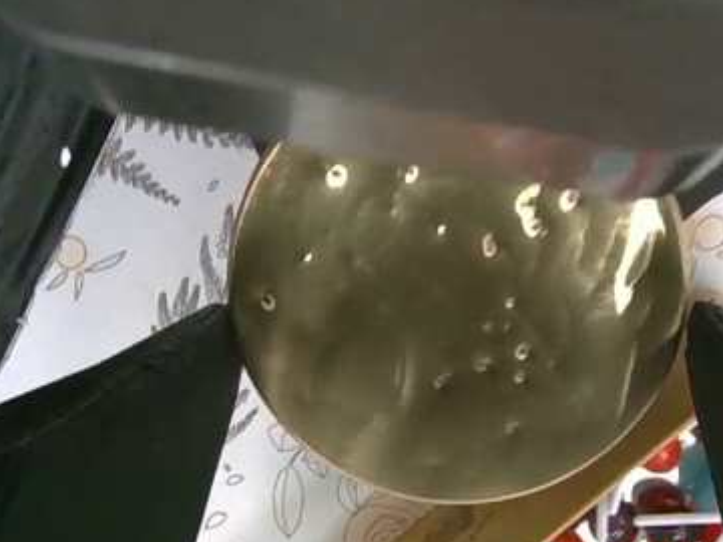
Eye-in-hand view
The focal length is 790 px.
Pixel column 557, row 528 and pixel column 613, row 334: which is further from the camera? pixel column 557, row 528
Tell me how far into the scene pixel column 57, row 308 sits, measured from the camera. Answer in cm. 21.6 cm
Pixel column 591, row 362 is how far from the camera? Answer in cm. 13.9 cm
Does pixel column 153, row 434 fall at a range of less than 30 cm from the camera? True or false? true
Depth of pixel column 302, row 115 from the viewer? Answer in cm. 4.1 cm
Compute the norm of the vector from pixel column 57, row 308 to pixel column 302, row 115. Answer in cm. 19.1 cm
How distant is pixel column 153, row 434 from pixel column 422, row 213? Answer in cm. 5.5 cm
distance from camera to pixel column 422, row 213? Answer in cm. 13.6 cm
